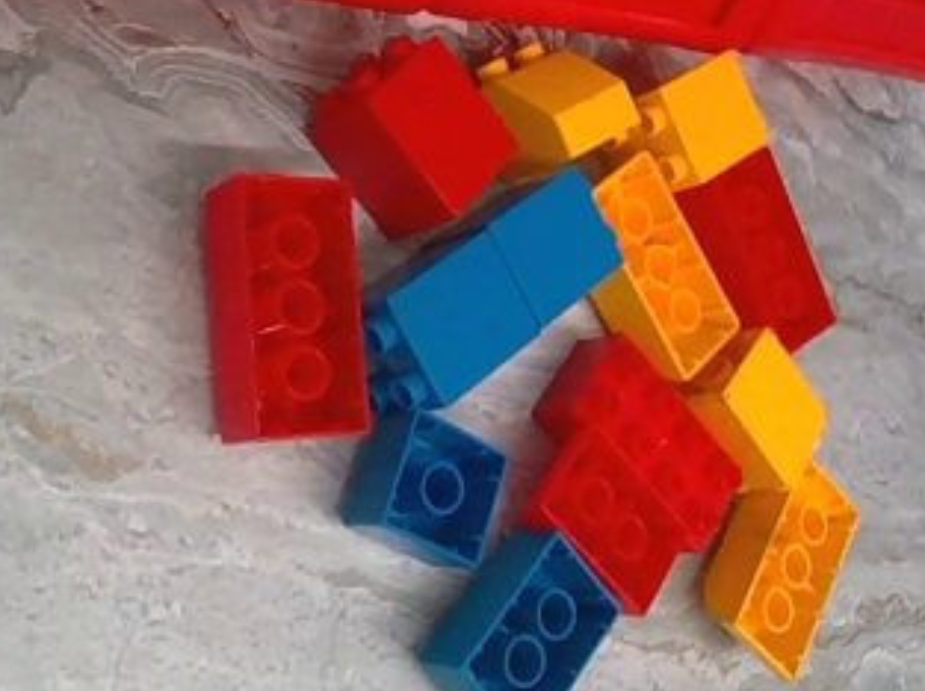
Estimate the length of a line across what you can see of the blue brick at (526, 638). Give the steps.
Real size ~ 3.7 cm
Endpoints: (465, 594), (578, 675)
Apparent size = sqrt((578 - 465)**2 + (675 - 594)**2) = 139 px
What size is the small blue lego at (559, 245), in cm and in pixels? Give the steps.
Real size ~ 3.3 cm
Endpoints: (528, 189), (588, 295)
Apparent size = sqrt((588 - 528)**2 + (295 - 189)**2) = 122 px
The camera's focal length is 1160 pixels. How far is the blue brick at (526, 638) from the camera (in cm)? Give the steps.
Distance = focal length * real size / apparent size = 1160 * 3.7 / 139 = 30.9 cm
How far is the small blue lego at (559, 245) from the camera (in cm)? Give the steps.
Distance = focal length * real size / apparent size = 1160 * 3.3 / 122 = 31.4 cm
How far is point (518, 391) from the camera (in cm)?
33.9
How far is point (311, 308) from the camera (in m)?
0.282
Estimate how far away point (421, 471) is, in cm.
29.3
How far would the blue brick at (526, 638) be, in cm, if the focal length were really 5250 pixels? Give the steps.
Distance = focal length * real size / apparent size = 5250 * 3.7 / 139 = 139.7 cm
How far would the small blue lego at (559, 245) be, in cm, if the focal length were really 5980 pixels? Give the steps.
Distance = focal length * real size / apparent size = 5980 * 3.3 / 122 = 161.8 cm
